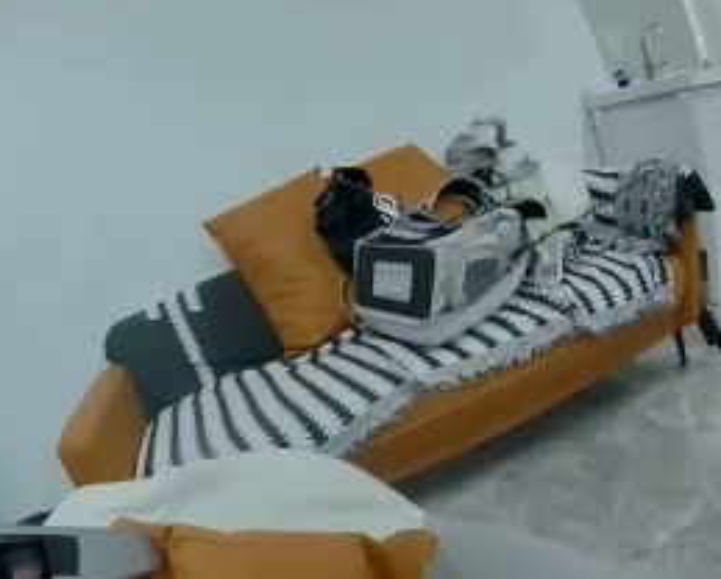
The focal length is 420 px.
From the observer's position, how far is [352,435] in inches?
32.18

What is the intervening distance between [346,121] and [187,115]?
517 mm

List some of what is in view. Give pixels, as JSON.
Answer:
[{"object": "cushion", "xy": [276, 577]}]

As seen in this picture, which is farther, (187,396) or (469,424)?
(187,396)

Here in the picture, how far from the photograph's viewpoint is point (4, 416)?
106.5cm

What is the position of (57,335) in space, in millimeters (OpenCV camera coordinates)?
(-977, 109, 1149)

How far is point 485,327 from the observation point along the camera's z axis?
100.5 centimetres

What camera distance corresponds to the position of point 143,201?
4.126 feet

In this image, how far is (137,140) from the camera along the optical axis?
1.248 meters

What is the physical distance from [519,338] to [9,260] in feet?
4.799

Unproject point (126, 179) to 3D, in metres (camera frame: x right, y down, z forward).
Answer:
(-0.699, -0.392, 1.235)

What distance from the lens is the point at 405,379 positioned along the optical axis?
0.886 m

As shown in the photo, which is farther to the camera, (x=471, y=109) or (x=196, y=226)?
(x=471, y=109)

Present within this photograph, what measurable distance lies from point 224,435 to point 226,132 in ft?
3.255

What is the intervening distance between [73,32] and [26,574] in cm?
164.5

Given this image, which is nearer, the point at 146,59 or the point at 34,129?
the point at 34,129

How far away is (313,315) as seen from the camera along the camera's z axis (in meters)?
1.163

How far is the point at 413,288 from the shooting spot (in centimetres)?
96.1
